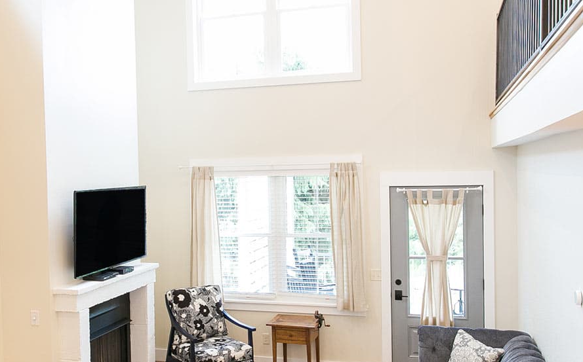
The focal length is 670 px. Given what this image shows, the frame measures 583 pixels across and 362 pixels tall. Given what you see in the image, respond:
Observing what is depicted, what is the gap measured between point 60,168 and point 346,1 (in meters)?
3.62

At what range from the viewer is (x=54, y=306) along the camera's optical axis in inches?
191

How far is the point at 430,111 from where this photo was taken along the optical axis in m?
6.90

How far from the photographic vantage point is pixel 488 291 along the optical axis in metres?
6.70

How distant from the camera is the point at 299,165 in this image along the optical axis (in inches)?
283

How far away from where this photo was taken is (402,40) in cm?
698

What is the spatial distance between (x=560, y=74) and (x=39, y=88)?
3510 mm

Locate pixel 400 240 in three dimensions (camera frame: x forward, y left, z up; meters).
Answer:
(6.99, -1.11, -0.63)

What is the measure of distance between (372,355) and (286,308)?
1050 millimetres

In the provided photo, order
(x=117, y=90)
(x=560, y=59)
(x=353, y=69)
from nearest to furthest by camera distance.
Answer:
(x=560, y=59) < (x=117, y=90) < (x=353, y=69)

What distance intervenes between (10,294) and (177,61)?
3.50 m

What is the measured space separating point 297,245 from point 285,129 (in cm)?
125

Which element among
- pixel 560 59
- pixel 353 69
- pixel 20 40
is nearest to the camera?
pixel 560 59

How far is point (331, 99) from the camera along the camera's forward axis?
23.4 feet

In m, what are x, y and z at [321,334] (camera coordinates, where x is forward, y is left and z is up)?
(7.13, -0.31, -1.66)

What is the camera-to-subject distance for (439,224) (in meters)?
6.84

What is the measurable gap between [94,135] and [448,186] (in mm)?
3473

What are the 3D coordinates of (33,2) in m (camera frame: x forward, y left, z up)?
(4.90, 1.87, 1.27)

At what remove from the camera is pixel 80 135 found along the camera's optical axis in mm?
5359

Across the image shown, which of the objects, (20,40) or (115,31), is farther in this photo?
(115,31)

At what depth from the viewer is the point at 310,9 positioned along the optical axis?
24.0 ft

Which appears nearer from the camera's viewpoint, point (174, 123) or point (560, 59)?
point (560, 59)
